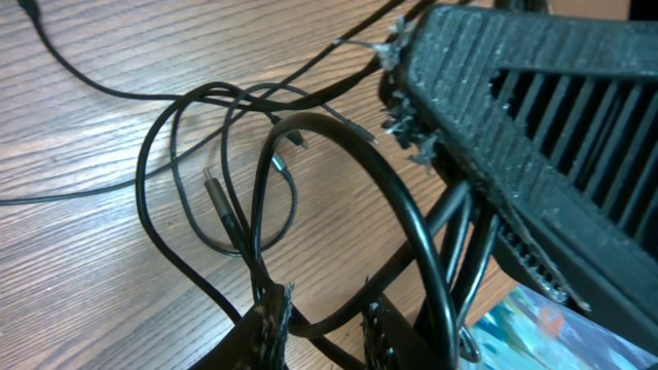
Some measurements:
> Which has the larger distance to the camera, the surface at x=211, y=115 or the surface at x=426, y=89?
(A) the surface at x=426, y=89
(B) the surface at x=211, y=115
(B) the surface at x=211, y=115
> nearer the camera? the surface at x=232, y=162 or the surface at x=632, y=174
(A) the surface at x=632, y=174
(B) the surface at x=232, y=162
(A) the surface at x=632, y=174
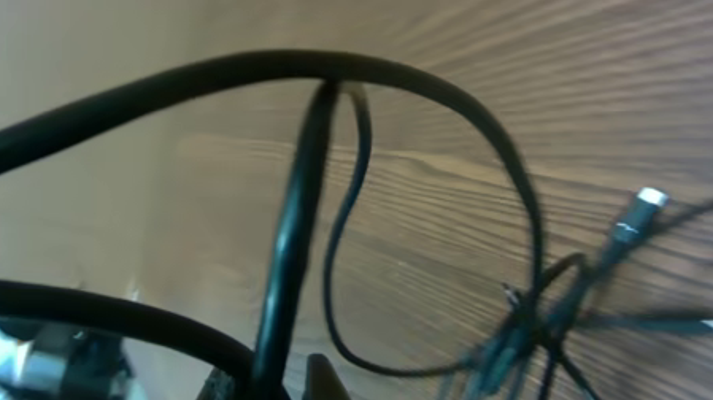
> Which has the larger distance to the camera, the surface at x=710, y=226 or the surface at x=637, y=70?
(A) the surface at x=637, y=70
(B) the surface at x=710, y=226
(A) the surface at x=637, y=70
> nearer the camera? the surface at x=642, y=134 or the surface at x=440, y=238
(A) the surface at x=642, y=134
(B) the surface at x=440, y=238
(A) the surface at x=642, y=134
